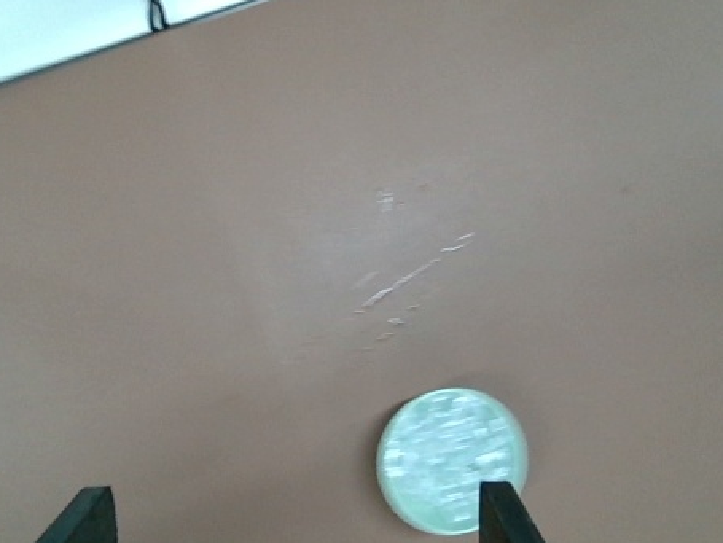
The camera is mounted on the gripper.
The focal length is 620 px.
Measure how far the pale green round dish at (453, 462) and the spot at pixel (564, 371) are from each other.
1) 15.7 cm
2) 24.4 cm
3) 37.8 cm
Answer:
1
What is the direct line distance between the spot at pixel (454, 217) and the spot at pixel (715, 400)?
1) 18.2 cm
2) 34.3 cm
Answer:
2
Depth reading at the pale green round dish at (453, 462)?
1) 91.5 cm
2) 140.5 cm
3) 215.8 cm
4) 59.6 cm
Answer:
4
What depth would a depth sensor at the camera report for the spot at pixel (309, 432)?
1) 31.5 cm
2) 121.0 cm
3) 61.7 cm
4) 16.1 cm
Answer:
3
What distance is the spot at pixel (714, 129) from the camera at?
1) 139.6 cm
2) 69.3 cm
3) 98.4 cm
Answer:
2
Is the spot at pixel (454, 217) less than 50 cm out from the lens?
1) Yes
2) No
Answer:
2
